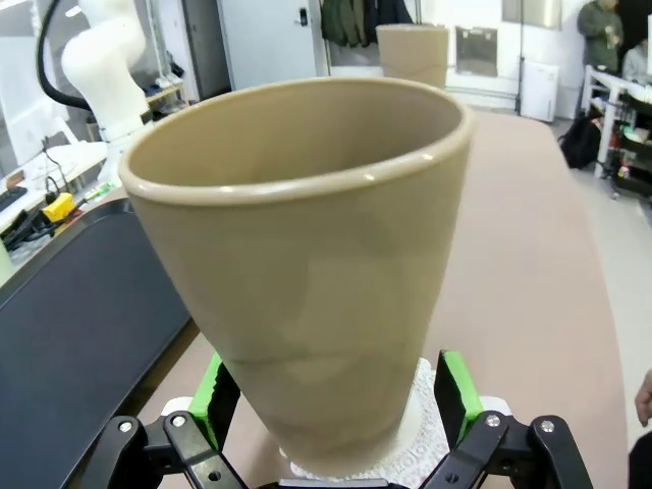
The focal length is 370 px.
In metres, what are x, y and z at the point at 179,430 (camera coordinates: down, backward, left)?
(0.047, -0.087, 0.040)

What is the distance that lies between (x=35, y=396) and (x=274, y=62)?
4187 millimetres

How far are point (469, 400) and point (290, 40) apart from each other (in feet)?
13.59

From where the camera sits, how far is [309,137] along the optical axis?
0.11 meters

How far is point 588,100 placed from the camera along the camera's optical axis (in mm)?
2241

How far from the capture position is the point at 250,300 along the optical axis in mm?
64

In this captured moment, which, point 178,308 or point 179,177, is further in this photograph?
point 178,308

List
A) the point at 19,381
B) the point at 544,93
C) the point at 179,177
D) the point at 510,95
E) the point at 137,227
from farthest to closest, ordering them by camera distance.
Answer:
the point at 510,95
the point at 544,93
the point at 137,227
the point at 19,381
the point at 179,177

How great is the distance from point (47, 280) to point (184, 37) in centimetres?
501.5

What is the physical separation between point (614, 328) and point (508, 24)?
375.9 cm

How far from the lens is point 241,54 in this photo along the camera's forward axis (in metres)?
3.75

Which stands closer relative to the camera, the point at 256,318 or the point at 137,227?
the point at 256,318

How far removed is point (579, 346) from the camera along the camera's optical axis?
7.63 inches

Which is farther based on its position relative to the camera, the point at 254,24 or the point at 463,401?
the point at 254,24

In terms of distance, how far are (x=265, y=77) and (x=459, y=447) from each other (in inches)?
172.58

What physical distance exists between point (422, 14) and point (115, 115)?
351.1 cm

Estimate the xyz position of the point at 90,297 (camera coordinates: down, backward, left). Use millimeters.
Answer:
(37, -278, 209)

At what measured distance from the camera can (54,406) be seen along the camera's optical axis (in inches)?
7.41

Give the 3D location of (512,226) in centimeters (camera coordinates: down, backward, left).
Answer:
(-2.7, -30.1, -16.6)

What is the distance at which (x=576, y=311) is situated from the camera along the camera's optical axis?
0.22 m

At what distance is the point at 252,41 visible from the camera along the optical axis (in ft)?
11.85

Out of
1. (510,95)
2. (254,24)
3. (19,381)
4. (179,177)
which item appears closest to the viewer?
(179,177)

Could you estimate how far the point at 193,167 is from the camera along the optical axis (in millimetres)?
95
